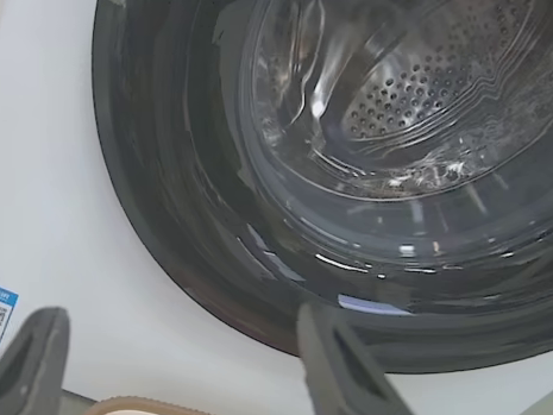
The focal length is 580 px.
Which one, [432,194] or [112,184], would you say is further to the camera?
[432,194]

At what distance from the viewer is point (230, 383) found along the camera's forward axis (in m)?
0.603

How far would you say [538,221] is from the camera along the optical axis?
560 millimetres

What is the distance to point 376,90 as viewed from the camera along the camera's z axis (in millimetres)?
517

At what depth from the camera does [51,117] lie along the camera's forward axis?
429mm

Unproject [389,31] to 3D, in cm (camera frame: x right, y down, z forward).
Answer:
(8.5, -13.5, 49.2)

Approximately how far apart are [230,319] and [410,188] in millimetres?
202

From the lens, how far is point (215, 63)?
450 mm

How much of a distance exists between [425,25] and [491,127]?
0.109m

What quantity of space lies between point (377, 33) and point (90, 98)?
227 mm

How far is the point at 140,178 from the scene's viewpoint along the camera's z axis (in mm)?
444

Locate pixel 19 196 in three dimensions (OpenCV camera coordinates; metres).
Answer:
(-0.209, -0.010, 0.460)

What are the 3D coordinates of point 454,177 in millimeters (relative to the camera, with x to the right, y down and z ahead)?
(156, -25, 558)

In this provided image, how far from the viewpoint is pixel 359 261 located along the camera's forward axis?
0.559 meters

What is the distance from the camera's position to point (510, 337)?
560 mm

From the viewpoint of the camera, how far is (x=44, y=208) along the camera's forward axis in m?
0.468

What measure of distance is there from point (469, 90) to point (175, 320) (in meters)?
0.323

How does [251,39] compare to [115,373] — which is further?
[115,373]

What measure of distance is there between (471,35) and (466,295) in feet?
0.739

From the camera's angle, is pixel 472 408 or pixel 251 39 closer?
pixel 251 39

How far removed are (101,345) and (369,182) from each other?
0.982 feet
